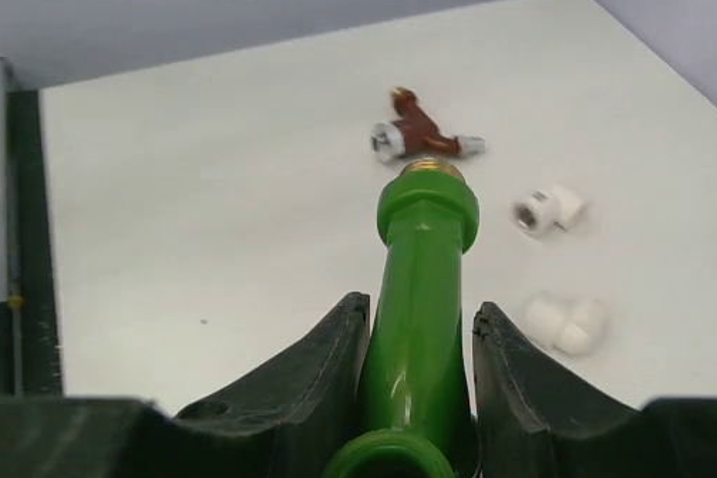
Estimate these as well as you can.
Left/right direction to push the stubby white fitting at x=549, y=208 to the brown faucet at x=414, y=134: left.
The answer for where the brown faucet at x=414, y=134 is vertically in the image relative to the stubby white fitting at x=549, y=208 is up.
